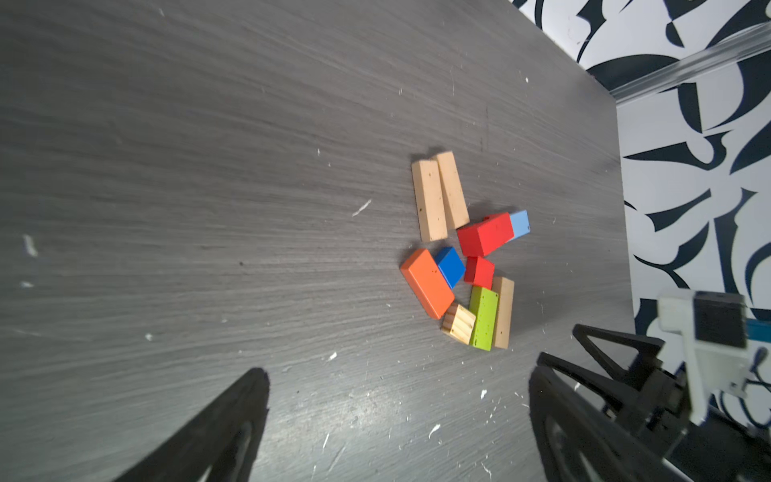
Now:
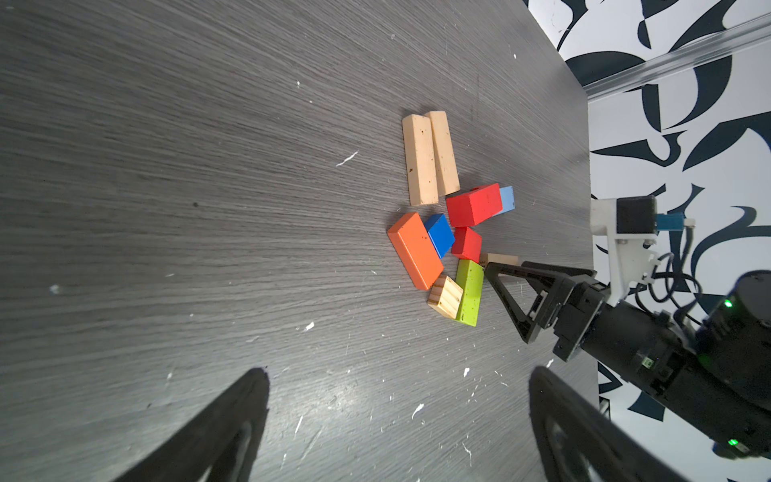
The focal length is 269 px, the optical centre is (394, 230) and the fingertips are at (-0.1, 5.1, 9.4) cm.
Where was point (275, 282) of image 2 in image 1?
[304, 320]
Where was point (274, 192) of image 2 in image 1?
[301, 246]
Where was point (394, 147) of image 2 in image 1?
[404, 190]
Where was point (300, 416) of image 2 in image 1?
[327, 433]
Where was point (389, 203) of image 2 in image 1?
[401, 242]
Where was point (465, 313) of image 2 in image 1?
[478, 339]
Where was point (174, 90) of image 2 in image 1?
[224, 177]
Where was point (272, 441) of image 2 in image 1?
[304, 454]
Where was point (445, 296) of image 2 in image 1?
[457, 323]
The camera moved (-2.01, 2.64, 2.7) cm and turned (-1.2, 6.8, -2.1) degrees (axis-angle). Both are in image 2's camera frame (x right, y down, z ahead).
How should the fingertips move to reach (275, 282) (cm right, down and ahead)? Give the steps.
Same point in image 1: (304, 320)
Lens distortion: small, but non-square pixels can throw off triangulation
Estimated depth ≈ 16.8 cm
Right of the camera ≈ -7.4 cm
Down from the camera ≈ 3.1 cm
From the fingertips = (right, down, depth) − fingertips = (-7.4, 3.1, 16.8) − (-0.1, 5.1, 9.4) = (-7.3, -2.0, 7.4) cm
Between the fingers? no
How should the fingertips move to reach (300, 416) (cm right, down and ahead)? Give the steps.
Same point in image 1: (327, 433)
Lens distortion: small
Corrected for the turn = (327, 433) rotated by (1.2, -6.8, 2.1) degrees = (286, 429)
Parallax in x = 286 − 300 = -14 px
Pixels from centre = 286 − 394 = -108 px
Depth = (focal length × move right − pixels from centre × move ahead) / parallax = (269 × (-2.01) − (-108) × 2.7) / (-14) = (-540.69 − (-291.6)) / (-14) = -249.09 / (-14) = 17.8 cm
Right of the camera ≈ -6.2 cm
Down from the camera ≈ 11.6 cm
From the fingertips = (right, down, depth) − fingertips = (-6.2, 11.6, 17.8) − (-0.1, 5.1, 9.4) = (-6.1, 6.5, 8.4) cm
Between the fingers? no
